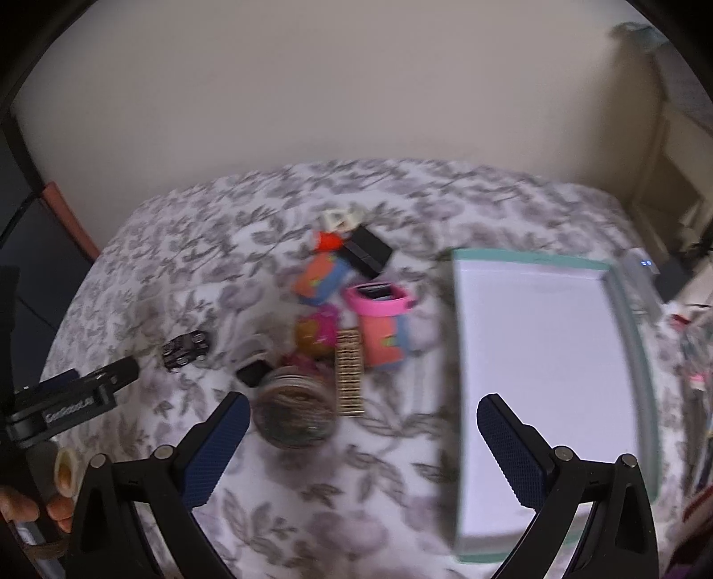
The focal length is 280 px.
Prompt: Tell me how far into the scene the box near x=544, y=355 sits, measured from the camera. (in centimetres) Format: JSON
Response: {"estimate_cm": 22.5}

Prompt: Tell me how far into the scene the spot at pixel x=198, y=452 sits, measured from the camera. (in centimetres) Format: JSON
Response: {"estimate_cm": 6.5}

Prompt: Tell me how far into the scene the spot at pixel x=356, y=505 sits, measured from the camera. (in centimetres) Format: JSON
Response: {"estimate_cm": 18.5}

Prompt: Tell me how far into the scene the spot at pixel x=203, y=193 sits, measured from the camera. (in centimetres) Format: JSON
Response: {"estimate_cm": 50.5}

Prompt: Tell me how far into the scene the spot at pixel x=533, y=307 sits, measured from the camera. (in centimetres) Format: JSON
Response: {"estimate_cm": 25.3}

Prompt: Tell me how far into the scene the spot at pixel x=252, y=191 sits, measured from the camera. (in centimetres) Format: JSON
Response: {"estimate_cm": 45.7}

